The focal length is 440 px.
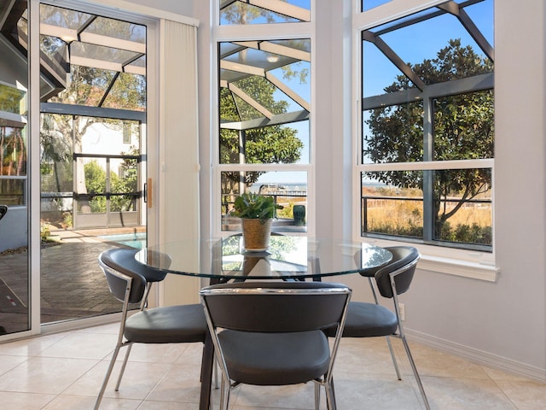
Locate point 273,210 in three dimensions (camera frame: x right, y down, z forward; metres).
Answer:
(0.00, 0.03, 2.45)

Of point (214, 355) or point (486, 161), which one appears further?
point (486, 161)

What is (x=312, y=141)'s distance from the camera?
12.6 feet

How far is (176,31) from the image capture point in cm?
382

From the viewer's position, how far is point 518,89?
2.65 m

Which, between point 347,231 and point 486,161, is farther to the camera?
point 347,231

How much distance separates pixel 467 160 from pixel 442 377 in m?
1.43

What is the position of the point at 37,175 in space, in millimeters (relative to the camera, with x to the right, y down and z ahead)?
(-1782, -223, 3367)

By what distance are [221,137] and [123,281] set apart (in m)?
2.24

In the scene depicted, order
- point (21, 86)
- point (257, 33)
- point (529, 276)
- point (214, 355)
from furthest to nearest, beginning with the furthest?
point (257, 33)
point (21, 86)
point (529, 276)
point (214, 355)

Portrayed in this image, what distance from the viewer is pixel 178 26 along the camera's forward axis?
3.83 metres

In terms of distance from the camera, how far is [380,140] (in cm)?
362

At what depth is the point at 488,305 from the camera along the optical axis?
2.84 metres

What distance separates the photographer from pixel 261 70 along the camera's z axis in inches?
156

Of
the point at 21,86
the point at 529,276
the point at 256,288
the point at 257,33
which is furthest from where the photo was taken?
the point at 257,33

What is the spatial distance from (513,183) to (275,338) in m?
1.78

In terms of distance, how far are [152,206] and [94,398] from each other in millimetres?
1809

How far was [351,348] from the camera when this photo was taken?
315 cm

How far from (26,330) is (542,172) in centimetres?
369

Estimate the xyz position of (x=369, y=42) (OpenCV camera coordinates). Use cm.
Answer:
(80, -135, 369)

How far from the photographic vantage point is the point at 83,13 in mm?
3574

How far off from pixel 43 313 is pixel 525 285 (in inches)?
136

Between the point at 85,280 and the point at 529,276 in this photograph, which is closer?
the point at 529,276
